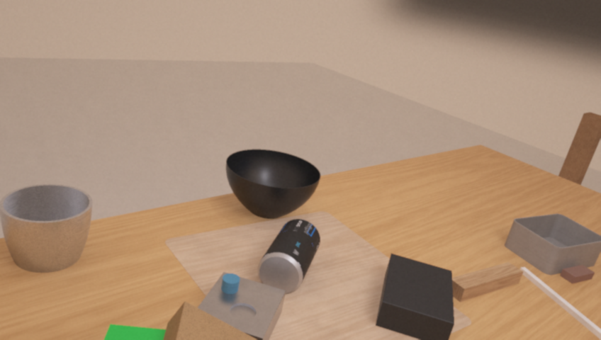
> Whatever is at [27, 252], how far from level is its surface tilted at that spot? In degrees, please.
80
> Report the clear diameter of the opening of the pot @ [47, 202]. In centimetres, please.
10.3
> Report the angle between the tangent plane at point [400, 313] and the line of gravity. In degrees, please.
0
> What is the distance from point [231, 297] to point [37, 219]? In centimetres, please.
31.7
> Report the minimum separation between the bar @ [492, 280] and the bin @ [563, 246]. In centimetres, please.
8.5
